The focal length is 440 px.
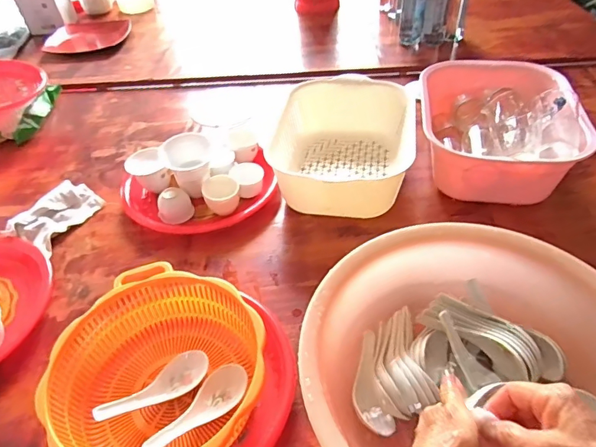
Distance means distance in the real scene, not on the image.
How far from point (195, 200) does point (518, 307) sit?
1.597 ft

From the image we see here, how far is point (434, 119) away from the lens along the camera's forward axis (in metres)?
0.80

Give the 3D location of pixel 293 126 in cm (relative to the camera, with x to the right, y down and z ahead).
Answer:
(-0.7, -17.1, 78.3)

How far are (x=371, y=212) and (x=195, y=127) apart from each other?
1.411ft

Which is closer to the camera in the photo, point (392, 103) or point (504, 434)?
point (504, 434)

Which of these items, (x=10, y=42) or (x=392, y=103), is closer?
(x=392, y=103)

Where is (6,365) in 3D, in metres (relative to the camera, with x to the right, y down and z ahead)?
(-0.353, 0.173, 0.538)

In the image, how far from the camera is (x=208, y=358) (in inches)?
20.94

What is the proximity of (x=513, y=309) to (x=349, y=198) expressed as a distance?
0.882 ft

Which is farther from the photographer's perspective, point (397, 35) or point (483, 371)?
point (397, 35)

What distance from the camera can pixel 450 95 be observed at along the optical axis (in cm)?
82.7

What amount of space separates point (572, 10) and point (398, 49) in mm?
460

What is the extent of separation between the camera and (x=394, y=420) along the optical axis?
1.458ft

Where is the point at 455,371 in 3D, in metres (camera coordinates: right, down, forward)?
(0.167, 0.157, 0.471)

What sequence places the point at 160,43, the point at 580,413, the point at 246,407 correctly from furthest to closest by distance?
the point at 160,43
the point at 246,407
the point at 580,413

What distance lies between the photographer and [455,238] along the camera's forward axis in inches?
19.93

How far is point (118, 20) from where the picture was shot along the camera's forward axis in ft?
4.55

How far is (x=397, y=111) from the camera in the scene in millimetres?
797

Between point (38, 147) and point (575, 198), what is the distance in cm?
95.3

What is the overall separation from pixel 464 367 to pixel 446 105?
52.8 cm

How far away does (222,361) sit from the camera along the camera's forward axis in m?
0.53

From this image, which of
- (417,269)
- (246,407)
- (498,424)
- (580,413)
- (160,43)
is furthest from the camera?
(160,43)

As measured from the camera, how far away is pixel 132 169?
699 millimetres
